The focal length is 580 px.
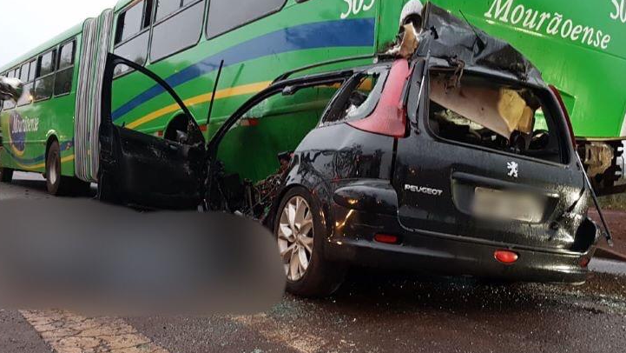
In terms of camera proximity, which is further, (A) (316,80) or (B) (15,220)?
(B) (15,220)

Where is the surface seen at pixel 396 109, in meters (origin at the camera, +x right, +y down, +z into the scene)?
(0.50, -0.40, 3.47)

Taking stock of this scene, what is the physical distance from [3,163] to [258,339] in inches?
576

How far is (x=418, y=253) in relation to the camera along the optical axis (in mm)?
3306

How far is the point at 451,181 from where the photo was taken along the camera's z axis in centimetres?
340

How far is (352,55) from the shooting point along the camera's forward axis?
194 inches

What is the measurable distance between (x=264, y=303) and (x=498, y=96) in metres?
2.17

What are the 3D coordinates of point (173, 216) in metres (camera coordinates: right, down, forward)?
(-1.52, 0.43, 6.34)

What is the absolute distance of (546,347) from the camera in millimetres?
3111

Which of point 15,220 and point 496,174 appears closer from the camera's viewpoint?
point 496,174

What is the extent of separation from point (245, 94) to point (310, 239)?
2.94 meters

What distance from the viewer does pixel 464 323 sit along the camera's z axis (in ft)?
11.5

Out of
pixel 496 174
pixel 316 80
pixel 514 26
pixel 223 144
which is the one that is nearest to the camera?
pixel 496 174

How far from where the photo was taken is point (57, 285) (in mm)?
4017

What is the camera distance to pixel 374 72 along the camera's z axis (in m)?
3.83

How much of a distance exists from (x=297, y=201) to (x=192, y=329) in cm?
113

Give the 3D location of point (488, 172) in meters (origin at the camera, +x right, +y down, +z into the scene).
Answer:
(1.05, -0.02, 3.48)

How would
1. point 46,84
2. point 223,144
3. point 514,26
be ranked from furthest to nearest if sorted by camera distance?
point 46,84, point 223,144, point 514,26

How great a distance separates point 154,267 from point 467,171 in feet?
8.52

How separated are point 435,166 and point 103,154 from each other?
13.3 feet

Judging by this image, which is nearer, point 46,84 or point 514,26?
point 514,26

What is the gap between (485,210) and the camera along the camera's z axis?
136 inches

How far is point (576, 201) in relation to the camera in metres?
3.81
